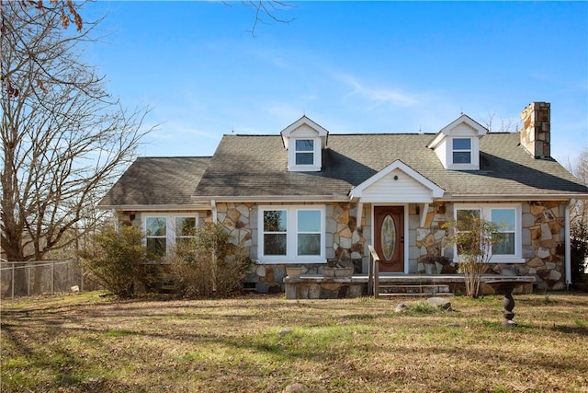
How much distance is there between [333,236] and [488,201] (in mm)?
4615

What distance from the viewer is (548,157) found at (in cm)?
1655

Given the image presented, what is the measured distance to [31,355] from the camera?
7.39 meters

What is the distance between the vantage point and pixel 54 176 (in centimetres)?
2078

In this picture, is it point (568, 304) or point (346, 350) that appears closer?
point (346, 350)

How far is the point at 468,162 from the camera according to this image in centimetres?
1617

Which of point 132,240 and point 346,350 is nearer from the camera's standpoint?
point 346,350

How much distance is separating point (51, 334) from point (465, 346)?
22.3 ft

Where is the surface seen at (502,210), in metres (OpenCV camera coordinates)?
(6.17, 0.41, 14.89)

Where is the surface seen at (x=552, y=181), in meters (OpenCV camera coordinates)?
(7.73, -0.44, 15.00)

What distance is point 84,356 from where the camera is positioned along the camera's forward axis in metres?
7.11

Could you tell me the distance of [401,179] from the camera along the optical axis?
1414 cm

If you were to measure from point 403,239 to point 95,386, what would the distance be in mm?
10672

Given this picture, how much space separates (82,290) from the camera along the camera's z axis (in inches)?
741

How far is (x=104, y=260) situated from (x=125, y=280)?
803mm

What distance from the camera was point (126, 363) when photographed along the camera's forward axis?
6719 mm

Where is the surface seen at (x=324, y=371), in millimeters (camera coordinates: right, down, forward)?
(372, 2107, 6059)

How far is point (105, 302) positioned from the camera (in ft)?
43.9

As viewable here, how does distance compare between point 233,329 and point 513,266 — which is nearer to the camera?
point 233,329

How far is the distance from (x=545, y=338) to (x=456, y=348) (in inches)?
63.3

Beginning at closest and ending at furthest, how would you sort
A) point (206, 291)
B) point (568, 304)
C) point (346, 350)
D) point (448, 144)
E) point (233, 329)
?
point (346, 350) < point (233, 329) < point (568, 304) < point (206, 291) < point (448, 144)

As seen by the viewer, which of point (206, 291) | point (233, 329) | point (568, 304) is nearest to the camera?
point (233, 329)

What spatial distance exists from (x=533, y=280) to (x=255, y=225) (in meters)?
7.72
